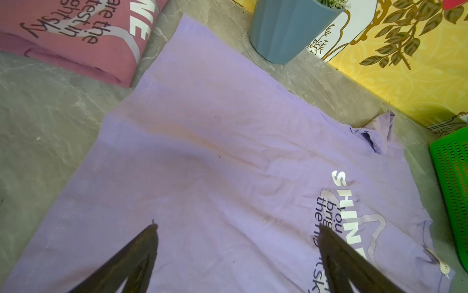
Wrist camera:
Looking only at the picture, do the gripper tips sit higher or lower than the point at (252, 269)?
In the picture, the gripper tips appear higher than the point at (252, 269).

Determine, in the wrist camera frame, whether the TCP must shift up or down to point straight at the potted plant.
Looks like up.

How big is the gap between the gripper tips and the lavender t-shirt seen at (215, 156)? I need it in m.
The lavender t-shirt is 0.139 metres away.

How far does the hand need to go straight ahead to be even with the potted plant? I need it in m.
That'd be 0.242 metres.

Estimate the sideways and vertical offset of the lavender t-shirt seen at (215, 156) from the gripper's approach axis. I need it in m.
Shift 0.028 metres left and 0.031 metres down.

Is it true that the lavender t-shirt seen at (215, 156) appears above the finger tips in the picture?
Yes.

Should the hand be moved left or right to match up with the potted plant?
Hmm, right.

